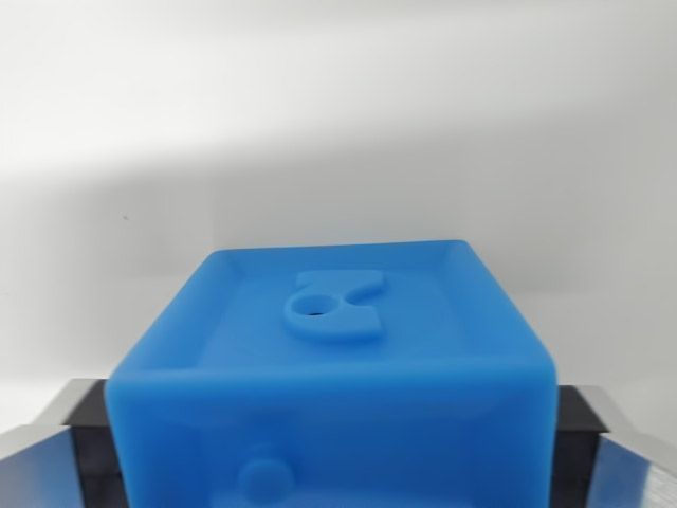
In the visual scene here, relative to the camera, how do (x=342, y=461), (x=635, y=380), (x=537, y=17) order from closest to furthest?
(x=342, y=461)
(x=537, y=17)
(x=635, y=380)

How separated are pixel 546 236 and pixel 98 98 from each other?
0.09m

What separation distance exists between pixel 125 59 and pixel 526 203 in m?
0.08

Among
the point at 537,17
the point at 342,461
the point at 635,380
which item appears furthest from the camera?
the point at 635,380

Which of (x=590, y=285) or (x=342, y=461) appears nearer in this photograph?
(x=342, y=461)

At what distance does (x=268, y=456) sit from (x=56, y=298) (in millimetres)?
71

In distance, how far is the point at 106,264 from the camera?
0.11 meters

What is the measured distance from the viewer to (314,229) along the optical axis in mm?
110

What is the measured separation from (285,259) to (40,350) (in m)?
0.06

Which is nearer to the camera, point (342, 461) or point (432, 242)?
point (342, 461)

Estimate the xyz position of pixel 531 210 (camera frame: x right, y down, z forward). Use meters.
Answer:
(0.037, -0.009, 0.108)

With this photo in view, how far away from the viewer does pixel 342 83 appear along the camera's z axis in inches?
4.00

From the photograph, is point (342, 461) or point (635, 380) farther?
point (635, 380)

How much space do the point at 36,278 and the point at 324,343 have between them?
0.238 feet

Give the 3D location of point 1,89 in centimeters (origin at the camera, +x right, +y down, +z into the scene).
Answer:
(-6.6, -3.2, 10.3)

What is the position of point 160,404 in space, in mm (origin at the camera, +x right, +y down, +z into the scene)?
(-23, 18, 66)

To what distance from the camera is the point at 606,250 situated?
4.35 inches

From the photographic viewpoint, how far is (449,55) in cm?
10.0

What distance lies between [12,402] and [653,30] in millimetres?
154

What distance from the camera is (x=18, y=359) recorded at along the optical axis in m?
0.12

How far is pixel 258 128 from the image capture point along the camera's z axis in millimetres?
104

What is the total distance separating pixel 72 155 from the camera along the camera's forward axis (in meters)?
0.11

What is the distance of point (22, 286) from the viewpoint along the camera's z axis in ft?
0.38
